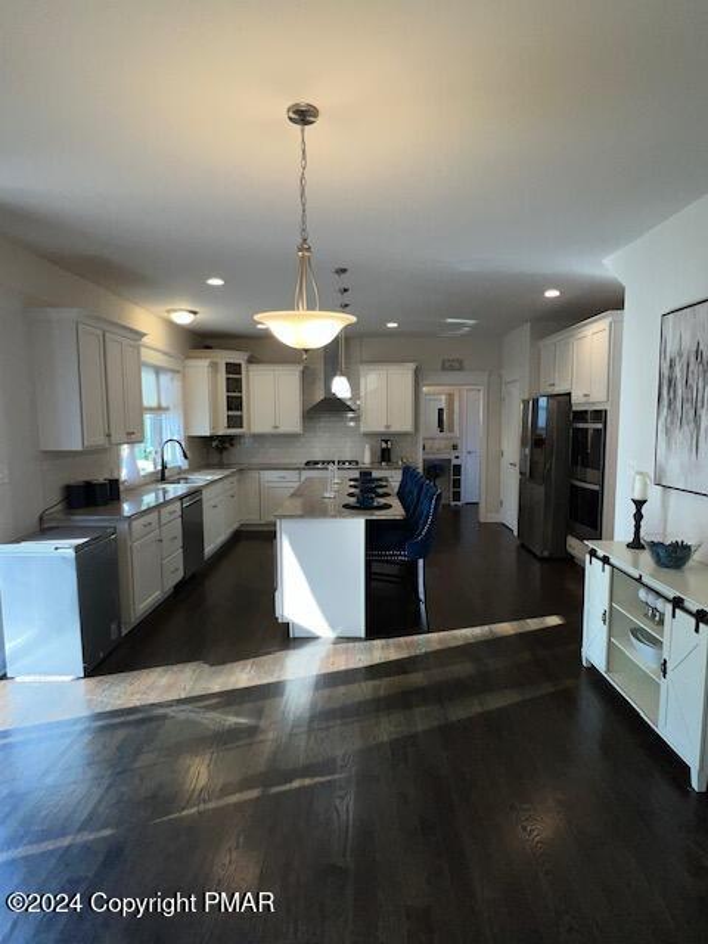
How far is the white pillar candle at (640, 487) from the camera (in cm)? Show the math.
Edge pixels: (643, 472), (639, 501)
Physical size: about 16.8 cm
Size in pixels = sqrt((643 - 639)^2 + (501 - 472)^2) = 29 px
Focal length: about 530 px
Depth = focal length * physical size / size in pixels = 530 * 16.8 / 29 = 307.0 cm
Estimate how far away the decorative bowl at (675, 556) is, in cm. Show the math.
Edge pixels: (646, 547), (699, 547)
Physical size: about 26.4 cm
Size in pixels = 699 - 646 = 53 px
Depth = focal length * physical size / size in pixels = 530 * 26.4 / 53 = 264.0 cm
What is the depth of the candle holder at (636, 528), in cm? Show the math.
Edge pixels: (637, 499), (635, 550)
Physical size: about 29.5 cm
Size in pixels = sqrt((637 - 635)^2 + (550 - 499)^2) = 51 px
Depth = focal length * physical size / size in pixels = 530 * 29.5 / 51 = 306.6 cm
